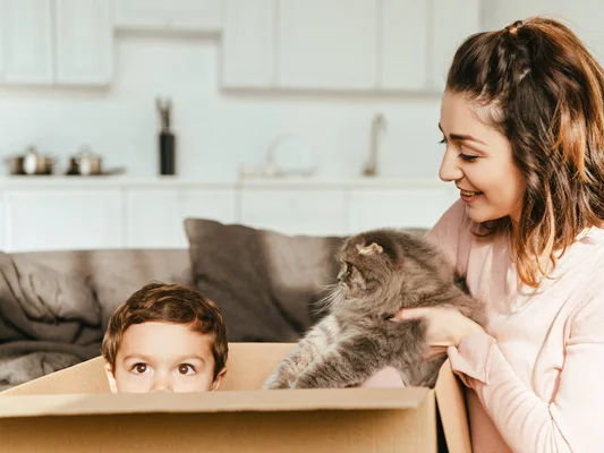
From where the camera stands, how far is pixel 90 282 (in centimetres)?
228

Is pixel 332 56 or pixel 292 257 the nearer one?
pixel 292 257

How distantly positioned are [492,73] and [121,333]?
0.80m

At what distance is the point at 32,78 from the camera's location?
4983mm

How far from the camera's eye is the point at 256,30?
5.20 m

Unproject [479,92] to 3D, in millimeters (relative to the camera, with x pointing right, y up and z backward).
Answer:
(293, 221, -1244)

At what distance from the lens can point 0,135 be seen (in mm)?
5249

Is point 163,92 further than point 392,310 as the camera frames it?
Yes

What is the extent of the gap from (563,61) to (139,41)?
14.9 feet

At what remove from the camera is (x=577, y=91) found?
1218 mm

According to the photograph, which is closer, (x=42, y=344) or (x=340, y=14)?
(x=42, y=344)

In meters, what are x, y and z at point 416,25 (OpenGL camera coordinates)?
(0.81, 1.43, -5.36)

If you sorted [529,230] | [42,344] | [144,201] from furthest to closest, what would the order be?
1. [144,201]
2. [42,344]
3. [529,230]

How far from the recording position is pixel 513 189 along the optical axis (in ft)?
4.19

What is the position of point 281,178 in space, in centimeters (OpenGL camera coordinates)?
(-13, 31, -495)

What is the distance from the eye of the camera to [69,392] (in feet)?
3.95

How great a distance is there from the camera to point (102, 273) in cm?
230

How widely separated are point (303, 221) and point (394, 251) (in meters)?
3.54

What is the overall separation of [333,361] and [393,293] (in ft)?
0.61

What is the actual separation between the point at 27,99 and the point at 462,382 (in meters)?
4.67

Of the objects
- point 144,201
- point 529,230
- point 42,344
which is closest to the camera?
point 529,230

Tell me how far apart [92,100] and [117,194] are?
0.89 meters

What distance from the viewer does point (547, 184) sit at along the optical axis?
4.11 ft
